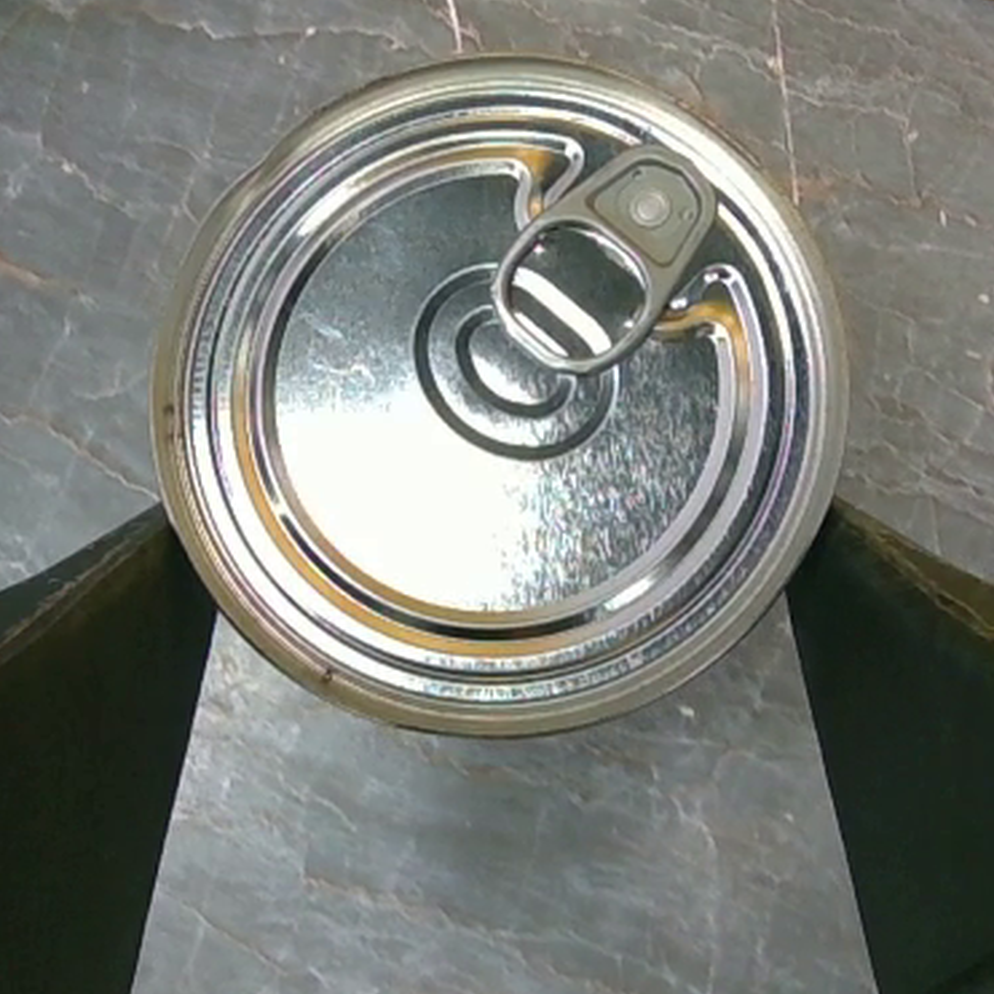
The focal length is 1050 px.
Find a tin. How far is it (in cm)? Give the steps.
Position in the image: (502, 346)
Opposite edges: (154, 395), (845, 395)
Span in pixels = 845 - 154 = 691 px
Real span ~ 9.0 cm
Depth = focal length * real span / span in pixels = 1050 * 9.0 / 691 = 13.7 cm
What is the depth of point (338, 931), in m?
0.220
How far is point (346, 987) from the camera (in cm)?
21.8
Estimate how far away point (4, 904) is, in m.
0.086
